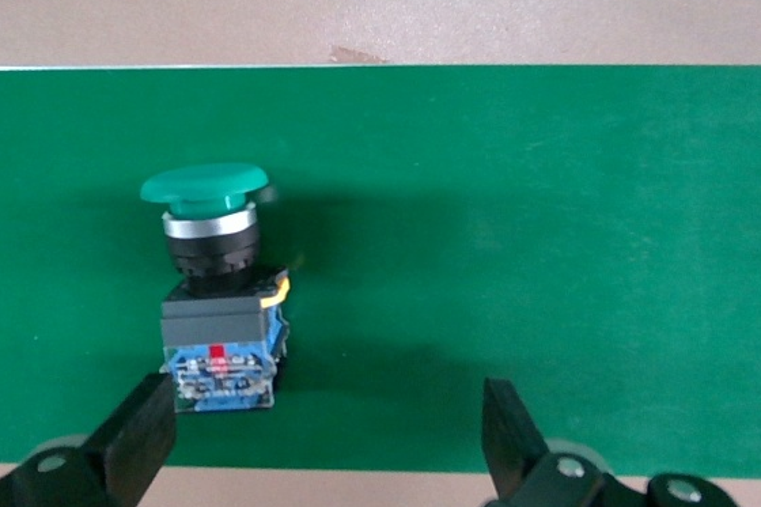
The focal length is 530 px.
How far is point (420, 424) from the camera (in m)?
0.190
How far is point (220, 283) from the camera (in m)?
0.158
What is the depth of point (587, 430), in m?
0.189
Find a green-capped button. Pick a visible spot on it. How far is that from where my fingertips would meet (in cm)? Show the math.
Where the fingertips would meet: pixel (333, 391), depth ~ 16.4 cm
Green-capped button: pixel (196, 190), depth ~ 15.5 cm
Forward = object depth - fingertip depth = 15.5 - 16.4 = -0.9 cm
Right of the fingertips ~ -4.0 cm
Down from the fingertips ~ -6.2 cm
Total distance = sqrt(forward**2 + right**2 + down**2) = sqrt((-0.9)**2 + (-4.0)**2 + (-6.2)**2) = 7.4 cm
